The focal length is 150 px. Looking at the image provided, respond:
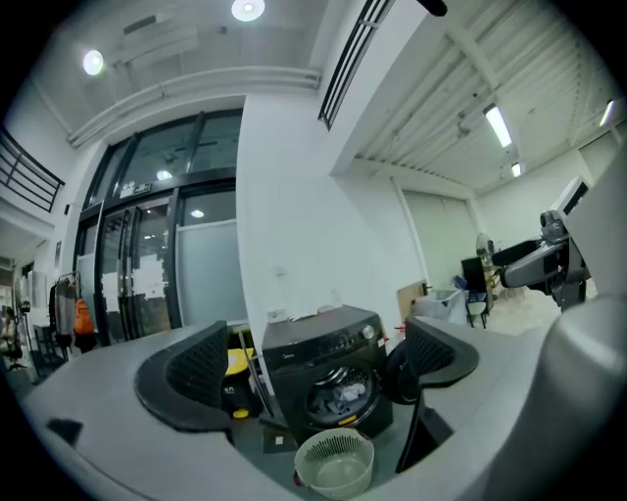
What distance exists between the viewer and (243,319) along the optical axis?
146.4 cm

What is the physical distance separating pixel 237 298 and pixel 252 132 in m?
2.142

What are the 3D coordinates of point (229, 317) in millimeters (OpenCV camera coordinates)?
(-974, 757, 1429)

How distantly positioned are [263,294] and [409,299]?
175.7 centimetres

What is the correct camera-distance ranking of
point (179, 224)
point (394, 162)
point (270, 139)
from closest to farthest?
point (179, 224), point (270, 139), point (394, 162)

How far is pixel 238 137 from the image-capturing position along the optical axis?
6.346 ft

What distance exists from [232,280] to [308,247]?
0.929 meters

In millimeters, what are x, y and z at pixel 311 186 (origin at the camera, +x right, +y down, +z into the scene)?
(-70, -744, 1646)

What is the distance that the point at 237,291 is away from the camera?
4.917 ft

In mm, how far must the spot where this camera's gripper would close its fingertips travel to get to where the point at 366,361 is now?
739

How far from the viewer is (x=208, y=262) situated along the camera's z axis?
147.1cm

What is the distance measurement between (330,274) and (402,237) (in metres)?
1.197

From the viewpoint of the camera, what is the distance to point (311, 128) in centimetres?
186.8

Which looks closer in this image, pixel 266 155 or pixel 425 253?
pixel 266 155

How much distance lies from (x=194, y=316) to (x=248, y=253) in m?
1.037

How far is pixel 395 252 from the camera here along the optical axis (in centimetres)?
179.4

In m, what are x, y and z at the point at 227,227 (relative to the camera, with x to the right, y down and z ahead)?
(-1.071, -0.270, 1.610)

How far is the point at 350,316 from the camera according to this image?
759 millimetres

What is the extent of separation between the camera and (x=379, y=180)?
2008mm

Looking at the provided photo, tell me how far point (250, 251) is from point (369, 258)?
1.288m

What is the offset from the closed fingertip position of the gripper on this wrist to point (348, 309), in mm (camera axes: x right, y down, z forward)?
(194, 335, 800)

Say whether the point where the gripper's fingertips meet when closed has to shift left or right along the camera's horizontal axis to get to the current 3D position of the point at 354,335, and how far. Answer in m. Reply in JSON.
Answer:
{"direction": "right", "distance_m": 0.163}

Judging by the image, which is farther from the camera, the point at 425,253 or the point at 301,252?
the point at 425,253

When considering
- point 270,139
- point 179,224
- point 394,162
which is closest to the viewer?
point 179,224

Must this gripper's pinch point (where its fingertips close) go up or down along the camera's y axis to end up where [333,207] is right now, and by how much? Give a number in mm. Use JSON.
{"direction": "up", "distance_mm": 541}

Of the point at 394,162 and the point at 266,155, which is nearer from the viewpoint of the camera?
the point at 266,155

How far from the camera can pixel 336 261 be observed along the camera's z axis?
60.61 inches
